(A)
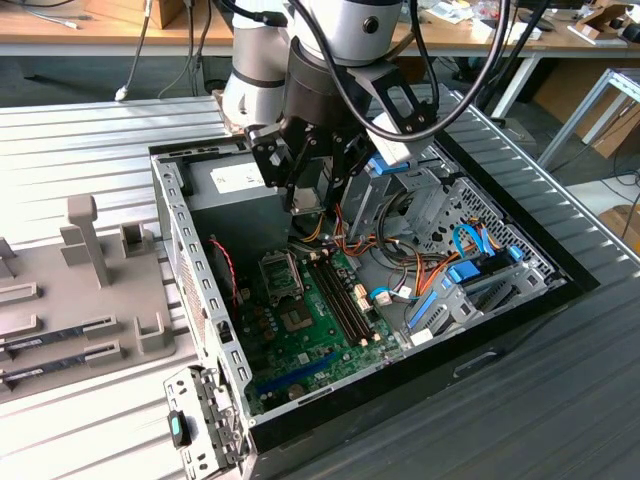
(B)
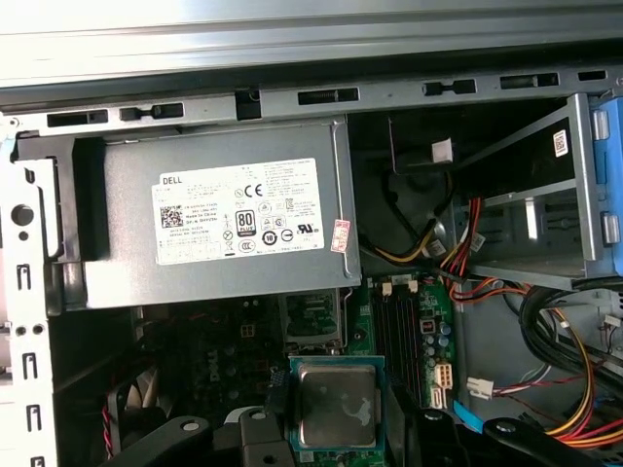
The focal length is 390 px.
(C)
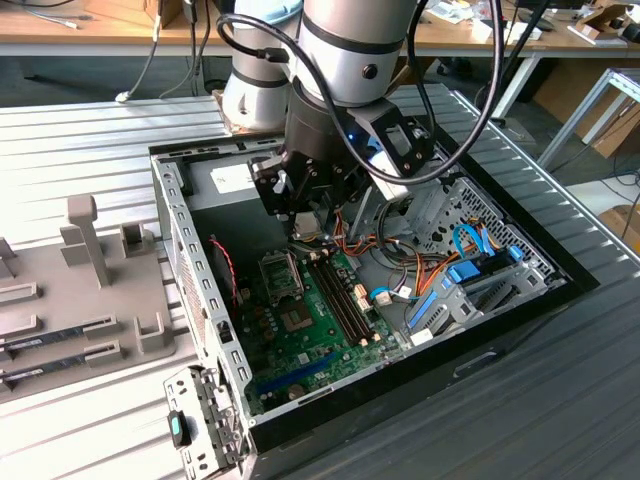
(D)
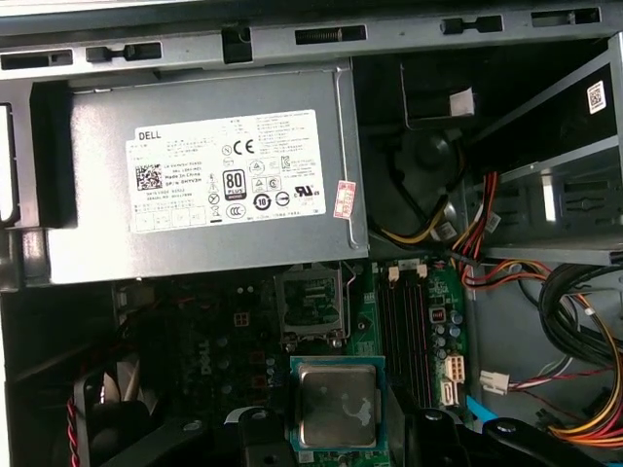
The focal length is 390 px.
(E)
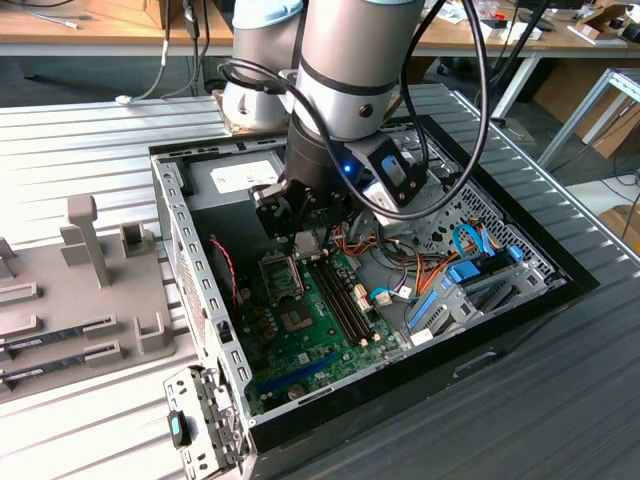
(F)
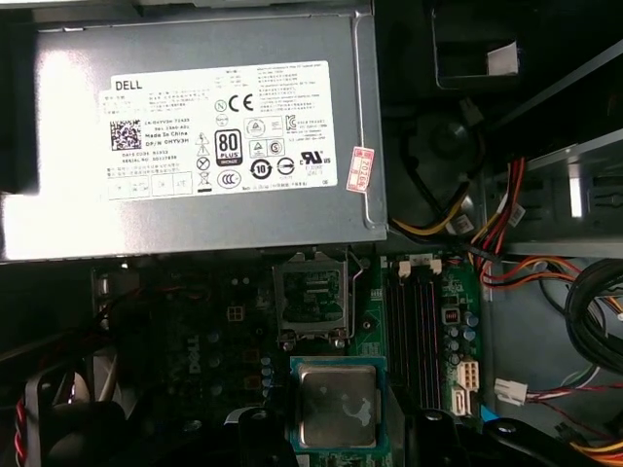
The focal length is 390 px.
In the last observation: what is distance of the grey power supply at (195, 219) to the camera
0.128 metres
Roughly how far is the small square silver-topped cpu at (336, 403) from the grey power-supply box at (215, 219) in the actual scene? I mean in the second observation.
0.096 metres
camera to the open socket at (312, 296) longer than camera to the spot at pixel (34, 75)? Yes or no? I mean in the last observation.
yes
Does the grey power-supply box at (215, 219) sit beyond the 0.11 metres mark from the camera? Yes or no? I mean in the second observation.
yes
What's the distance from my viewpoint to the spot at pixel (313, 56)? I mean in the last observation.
0.129 metres
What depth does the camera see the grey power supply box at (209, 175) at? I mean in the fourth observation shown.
0.154 metres
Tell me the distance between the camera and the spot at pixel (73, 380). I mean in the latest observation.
0.168 metres
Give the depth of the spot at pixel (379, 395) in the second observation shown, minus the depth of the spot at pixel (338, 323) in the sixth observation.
-0.114 metres
